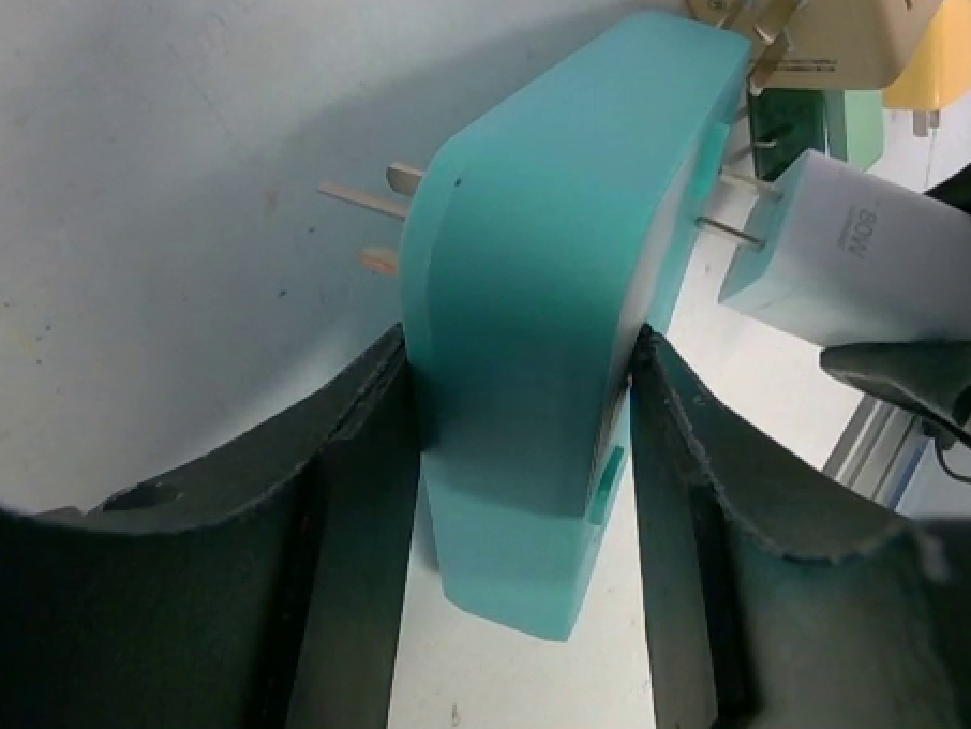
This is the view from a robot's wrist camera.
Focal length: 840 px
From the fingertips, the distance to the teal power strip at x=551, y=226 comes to 4.0 centimetres.
